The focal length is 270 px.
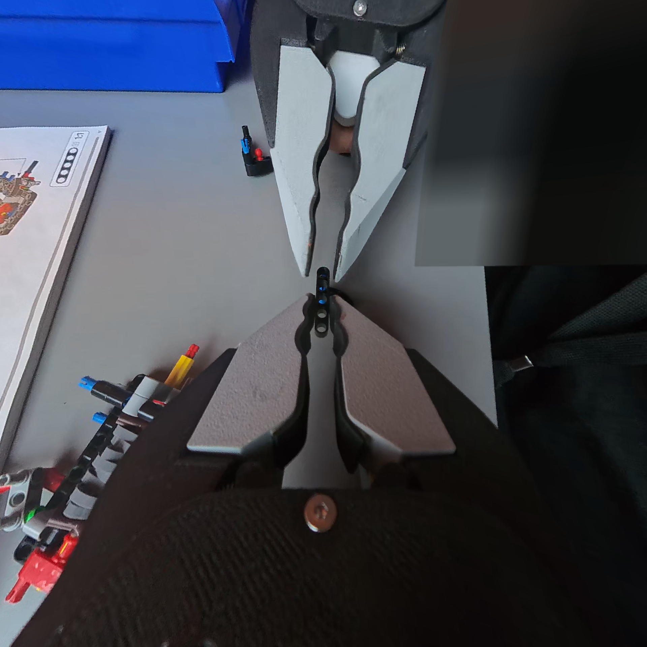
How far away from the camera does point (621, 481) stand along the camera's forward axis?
13.4cm

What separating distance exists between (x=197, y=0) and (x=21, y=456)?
315 mm

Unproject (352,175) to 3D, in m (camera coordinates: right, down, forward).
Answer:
(0.023, -0.120, 0.221)

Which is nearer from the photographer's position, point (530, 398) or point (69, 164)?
point (530, 398)

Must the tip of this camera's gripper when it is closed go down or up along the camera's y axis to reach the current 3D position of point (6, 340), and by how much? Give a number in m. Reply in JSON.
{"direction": "down", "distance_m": 0.025}

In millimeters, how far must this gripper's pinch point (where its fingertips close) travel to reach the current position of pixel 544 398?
150

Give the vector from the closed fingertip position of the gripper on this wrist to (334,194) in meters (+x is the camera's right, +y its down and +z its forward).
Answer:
(0.009, -0.087, 0.061)

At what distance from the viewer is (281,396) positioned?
0.254 feet

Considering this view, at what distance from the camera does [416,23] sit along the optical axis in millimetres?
114

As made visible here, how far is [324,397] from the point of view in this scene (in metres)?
0.157

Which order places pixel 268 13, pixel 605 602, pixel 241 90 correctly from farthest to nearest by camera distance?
pixel 241 90
pixel 605 602
pixel 268 13

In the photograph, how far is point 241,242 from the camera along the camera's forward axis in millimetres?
195

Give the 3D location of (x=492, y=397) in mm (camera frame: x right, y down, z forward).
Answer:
(98, 43, 158)

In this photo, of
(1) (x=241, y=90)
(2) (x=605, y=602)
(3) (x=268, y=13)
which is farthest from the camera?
(1) (x=241, y=90)

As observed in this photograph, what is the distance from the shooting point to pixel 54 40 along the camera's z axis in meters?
0.217

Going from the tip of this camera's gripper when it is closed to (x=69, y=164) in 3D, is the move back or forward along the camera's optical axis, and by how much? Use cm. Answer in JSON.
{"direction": "forward", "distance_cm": 6.1}

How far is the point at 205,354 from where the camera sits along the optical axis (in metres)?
0.165

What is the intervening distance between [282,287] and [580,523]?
0.725 ft

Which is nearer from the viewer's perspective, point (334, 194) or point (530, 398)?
point (530, 398)

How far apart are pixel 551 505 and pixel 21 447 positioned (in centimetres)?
30.1

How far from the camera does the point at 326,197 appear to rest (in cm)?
21.2

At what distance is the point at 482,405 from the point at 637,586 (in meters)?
0.109

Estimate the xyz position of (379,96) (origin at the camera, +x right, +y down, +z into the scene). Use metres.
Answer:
(0.025, -0.103, 0.123)

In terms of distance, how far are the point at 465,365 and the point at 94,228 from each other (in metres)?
0.272

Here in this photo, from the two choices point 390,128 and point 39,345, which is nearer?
point 390,128

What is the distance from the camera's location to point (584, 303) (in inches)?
6.97

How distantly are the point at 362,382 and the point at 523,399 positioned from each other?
0.510 ft
